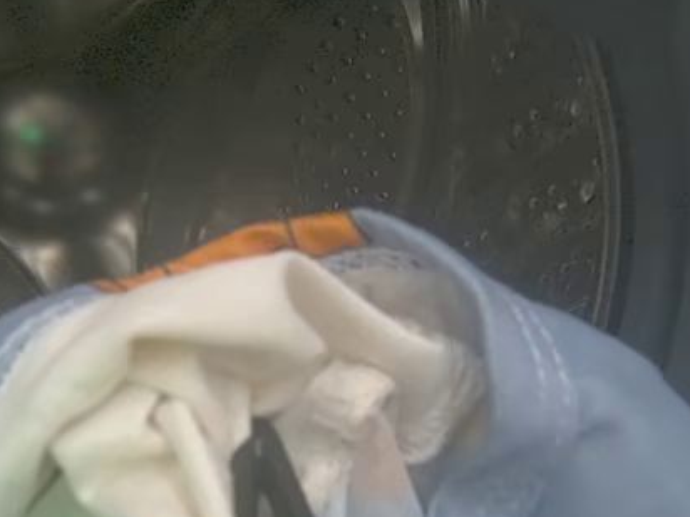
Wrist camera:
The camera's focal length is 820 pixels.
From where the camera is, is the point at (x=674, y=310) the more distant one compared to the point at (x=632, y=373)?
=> Yes
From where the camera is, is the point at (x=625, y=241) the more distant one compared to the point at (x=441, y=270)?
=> Yes
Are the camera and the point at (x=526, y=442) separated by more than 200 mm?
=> No
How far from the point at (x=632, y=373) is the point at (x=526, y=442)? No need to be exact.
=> 19 mm
